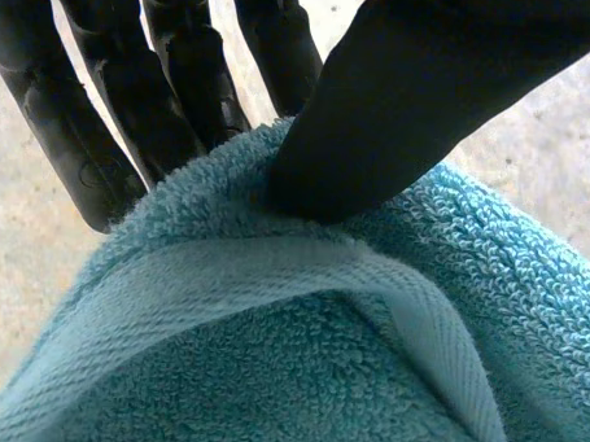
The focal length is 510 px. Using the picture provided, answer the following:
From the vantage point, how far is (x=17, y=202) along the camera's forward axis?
0.712 metres

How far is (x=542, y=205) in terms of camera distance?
33.05 inches

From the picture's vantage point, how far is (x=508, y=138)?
87.1 cm

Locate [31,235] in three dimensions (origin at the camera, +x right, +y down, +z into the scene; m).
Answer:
(-0.379, 0.021, 0.700)

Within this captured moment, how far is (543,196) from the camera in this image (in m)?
0.845

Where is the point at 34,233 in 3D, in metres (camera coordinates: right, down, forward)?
(-0.375, 0.019, 0.701)

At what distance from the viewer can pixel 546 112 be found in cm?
89.8

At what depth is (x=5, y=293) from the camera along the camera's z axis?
0.670 m

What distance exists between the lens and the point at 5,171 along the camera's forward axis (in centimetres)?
72.4

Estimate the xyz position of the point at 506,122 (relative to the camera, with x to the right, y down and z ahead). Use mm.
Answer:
(349, -164, 879)

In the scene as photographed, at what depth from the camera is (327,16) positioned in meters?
0.877

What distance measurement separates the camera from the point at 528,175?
0.853m
